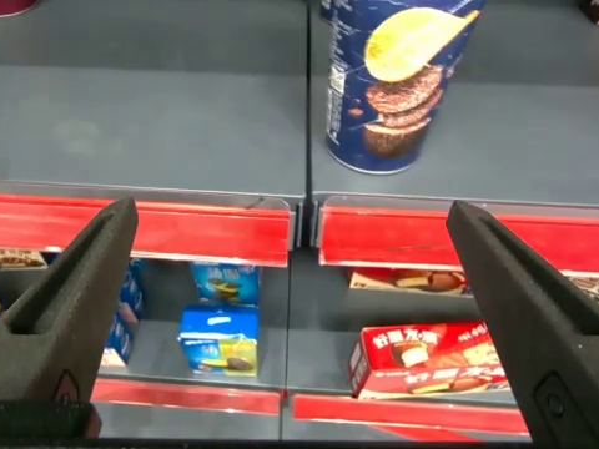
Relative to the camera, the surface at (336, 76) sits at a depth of 24.5 centimeters.
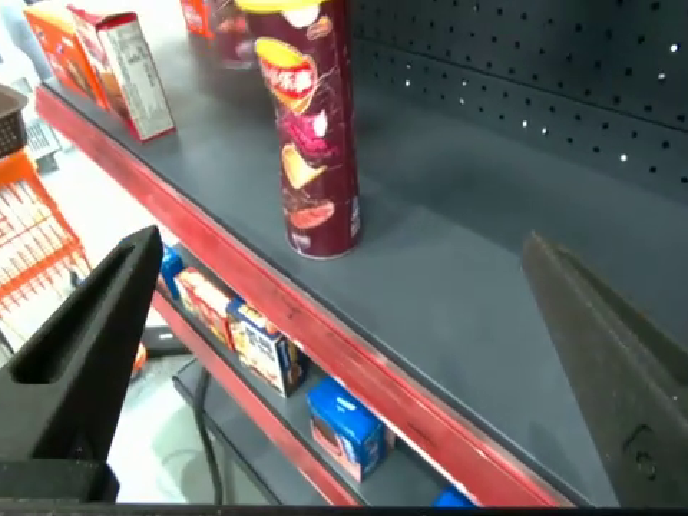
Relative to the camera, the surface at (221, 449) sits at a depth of 119.4 centimeters.
